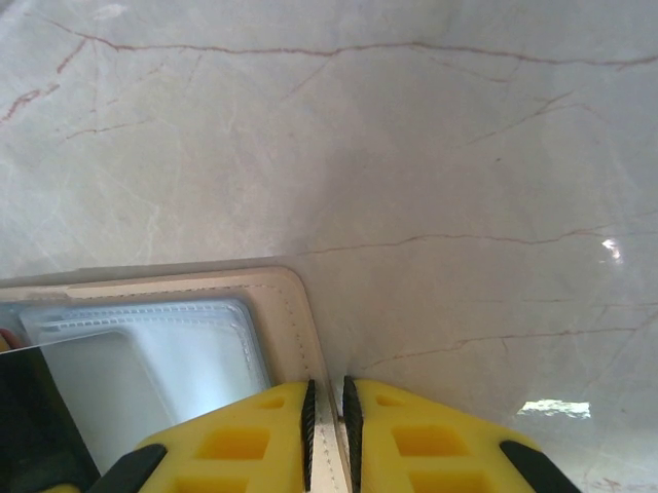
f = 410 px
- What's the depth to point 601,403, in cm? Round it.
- Around 8 centimetres.
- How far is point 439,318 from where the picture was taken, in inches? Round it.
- Around 3 inches.
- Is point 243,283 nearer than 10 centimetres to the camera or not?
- Yes.
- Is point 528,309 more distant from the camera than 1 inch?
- Yes.
